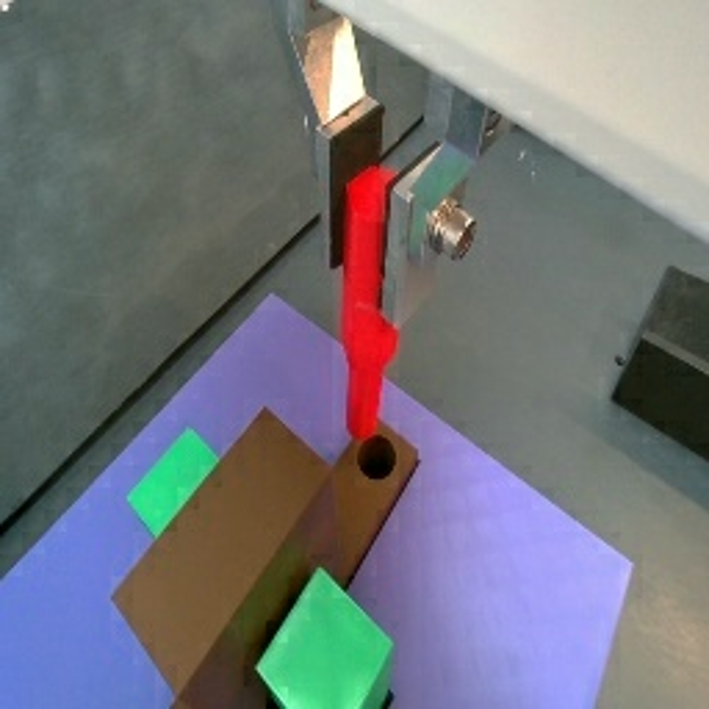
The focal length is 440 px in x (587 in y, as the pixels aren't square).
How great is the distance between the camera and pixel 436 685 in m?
0.173

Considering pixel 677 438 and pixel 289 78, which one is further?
pixel 289 78

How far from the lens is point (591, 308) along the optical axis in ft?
1.138

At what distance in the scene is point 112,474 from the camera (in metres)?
0.228

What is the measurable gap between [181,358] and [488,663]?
0.875ft

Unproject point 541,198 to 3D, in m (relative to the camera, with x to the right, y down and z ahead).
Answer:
(0.192, -0.118, 0.425)

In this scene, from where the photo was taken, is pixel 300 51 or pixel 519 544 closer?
pixel 300 51

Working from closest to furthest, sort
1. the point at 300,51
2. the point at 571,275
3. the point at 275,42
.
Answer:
the point at 300,51
the point at 571,275
the point at 275,42

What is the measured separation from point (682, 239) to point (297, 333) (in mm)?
356

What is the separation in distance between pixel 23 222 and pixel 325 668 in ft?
0.972

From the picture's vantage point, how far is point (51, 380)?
0.290 meters

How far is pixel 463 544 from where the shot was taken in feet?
0.660

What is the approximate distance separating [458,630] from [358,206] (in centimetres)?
13.9

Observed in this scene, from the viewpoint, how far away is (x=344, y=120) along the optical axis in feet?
0.413

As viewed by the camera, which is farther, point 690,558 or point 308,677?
point 690,558

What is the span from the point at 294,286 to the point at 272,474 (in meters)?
0.254

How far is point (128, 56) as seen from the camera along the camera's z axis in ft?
1.079

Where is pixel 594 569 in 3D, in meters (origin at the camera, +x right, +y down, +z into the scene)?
(0.111, 0.071, 0.192)

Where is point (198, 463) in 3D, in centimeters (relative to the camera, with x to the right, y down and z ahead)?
(-5.7, 3.0, 16.5)

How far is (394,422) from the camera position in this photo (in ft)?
0.776

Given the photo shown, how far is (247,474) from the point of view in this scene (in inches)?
5.28

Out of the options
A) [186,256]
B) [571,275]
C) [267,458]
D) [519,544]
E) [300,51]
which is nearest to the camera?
[300,51]

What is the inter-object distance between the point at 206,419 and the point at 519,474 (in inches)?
7.65
